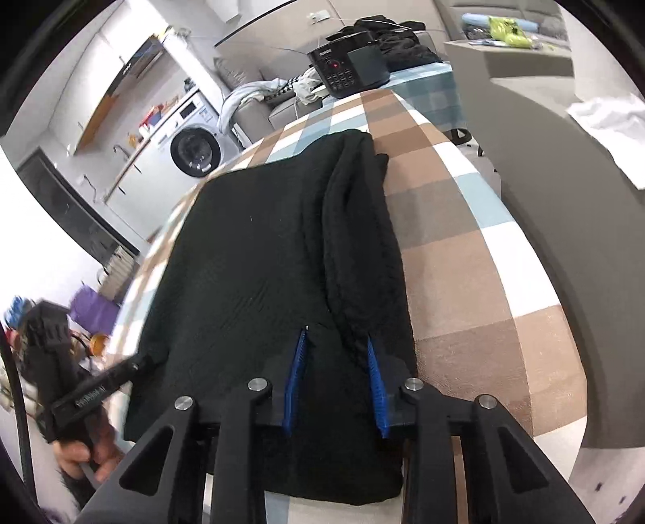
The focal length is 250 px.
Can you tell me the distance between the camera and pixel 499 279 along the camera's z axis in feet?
0.351

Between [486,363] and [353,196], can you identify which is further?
[353,196]

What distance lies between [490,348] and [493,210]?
9.0 centimetres

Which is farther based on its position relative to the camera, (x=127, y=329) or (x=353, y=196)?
(x=127, y=329)

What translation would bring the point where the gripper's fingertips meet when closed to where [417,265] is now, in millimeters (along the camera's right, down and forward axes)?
(48, -43, 7)

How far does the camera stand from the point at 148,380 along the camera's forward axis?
0.174m

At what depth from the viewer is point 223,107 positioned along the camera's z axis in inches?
47.37

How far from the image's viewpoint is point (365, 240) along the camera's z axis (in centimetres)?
14.6

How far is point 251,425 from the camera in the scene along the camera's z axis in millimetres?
58

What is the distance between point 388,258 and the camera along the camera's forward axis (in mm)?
140

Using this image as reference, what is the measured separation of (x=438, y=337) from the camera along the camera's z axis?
0.355ft

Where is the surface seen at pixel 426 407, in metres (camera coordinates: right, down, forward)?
(0.029, 0.039, 0.063)

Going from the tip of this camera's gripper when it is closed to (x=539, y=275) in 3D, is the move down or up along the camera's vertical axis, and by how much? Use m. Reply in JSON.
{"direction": "up", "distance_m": 0.038}

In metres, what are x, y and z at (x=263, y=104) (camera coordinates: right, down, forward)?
(-0.449, -1.140, 1.279)

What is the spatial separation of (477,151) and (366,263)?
0.976 m

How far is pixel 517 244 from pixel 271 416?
0.145 meters

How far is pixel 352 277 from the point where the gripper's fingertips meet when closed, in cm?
3.8

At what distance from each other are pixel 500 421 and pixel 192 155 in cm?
218.0

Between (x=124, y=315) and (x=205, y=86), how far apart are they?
173.4 centimetres

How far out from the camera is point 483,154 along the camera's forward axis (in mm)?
735

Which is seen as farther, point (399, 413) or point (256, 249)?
point (256, 249)

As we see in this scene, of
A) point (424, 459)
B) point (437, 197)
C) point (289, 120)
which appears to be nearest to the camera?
point (424, 459)

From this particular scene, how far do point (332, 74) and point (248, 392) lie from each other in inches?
38.34

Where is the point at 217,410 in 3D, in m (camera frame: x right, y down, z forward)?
(-0.038, 0.044, 0.067)

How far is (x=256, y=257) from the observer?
0.621 feet

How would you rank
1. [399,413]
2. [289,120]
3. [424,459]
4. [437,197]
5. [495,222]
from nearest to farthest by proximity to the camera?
[424,459], [399,413], [495,222], [437,197], [289,120]

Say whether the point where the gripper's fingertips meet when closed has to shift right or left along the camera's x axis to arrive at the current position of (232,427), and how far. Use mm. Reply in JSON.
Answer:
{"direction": "left", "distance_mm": 29}
